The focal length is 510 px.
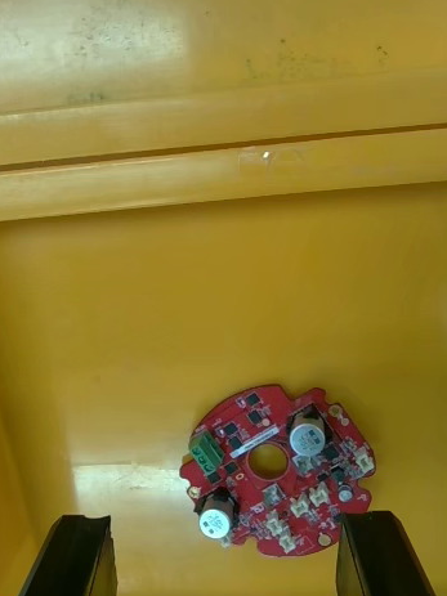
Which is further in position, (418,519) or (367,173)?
(418,519)

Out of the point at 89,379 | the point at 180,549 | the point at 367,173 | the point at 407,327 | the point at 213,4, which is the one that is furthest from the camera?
the point at 180,549

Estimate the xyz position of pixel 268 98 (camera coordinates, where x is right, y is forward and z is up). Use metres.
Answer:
(0.013, 0.144, 0.057)

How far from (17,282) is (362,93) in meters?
0.173

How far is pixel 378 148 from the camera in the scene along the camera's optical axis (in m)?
0.146

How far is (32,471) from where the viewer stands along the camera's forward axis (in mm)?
270

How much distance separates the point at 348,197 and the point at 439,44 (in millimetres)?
67

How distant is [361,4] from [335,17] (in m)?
0.011

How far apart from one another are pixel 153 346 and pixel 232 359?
3.8cm

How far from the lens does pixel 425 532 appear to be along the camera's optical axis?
0.265 meters

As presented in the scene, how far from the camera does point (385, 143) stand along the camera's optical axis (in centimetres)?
14.5

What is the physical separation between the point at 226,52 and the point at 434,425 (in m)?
0.195

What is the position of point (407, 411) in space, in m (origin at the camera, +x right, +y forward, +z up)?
(0.089, 0.243, -0.055)

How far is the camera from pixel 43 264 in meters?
0.232

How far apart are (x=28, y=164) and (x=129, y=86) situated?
0.071m

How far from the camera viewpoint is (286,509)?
0.250m

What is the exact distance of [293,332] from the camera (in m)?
0.234

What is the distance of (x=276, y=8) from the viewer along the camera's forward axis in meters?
0.193

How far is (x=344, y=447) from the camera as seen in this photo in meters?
0.238

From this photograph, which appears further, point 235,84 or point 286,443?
point 286,443

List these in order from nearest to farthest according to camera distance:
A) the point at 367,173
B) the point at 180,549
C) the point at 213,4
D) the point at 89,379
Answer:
1. the point at 367,173
2. the point at 213,4
3. the point at 89,379
4. the point at 180,549

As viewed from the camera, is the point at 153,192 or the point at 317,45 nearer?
the point at 153,192

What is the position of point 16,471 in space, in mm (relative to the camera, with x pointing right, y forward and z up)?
(-110, 270, -92)
